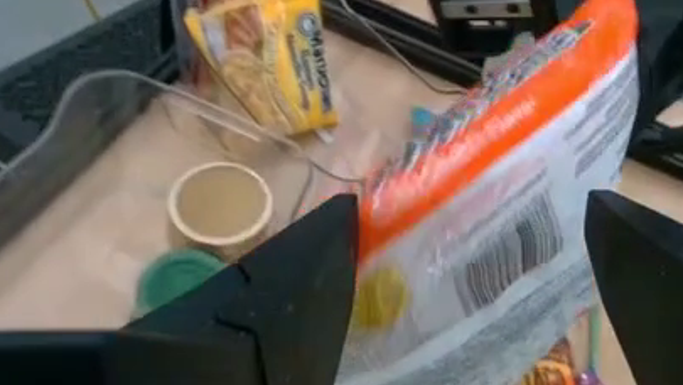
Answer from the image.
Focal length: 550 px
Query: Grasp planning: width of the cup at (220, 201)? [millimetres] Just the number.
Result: 59
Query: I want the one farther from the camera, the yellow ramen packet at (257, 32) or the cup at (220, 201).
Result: yellow ramen packet
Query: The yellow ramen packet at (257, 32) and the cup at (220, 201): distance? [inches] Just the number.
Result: 7.1
